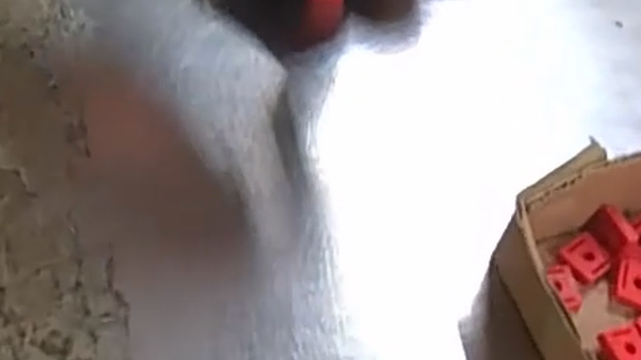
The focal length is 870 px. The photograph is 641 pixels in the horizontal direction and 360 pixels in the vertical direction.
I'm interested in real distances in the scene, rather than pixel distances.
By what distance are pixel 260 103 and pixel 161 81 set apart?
1.34 inches

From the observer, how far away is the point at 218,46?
303 millimetres

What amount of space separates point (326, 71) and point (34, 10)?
0.339 feet

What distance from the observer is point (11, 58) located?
11.56 inches

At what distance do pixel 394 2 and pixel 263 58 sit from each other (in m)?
0.058

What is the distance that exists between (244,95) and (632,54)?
0.477ft

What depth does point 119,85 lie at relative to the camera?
0.959 feet

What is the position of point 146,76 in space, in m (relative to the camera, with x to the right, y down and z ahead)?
(-0.058, -0.035, 0.295)

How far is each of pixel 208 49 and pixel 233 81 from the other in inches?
0.61

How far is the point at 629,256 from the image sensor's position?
253 millimetres

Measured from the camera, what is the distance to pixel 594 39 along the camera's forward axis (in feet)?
1.068

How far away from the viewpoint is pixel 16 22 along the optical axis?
302mm

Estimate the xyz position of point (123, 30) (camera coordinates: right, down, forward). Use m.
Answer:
(-0.068, -0.051, 0.304)

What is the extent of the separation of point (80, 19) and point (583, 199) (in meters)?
0.179

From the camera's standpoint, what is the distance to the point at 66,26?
30.2cm

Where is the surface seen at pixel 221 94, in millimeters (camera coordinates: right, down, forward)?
(-33, -29, 295)

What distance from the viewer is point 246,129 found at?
0.290 metres

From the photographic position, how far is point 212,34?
30.5 centimetres
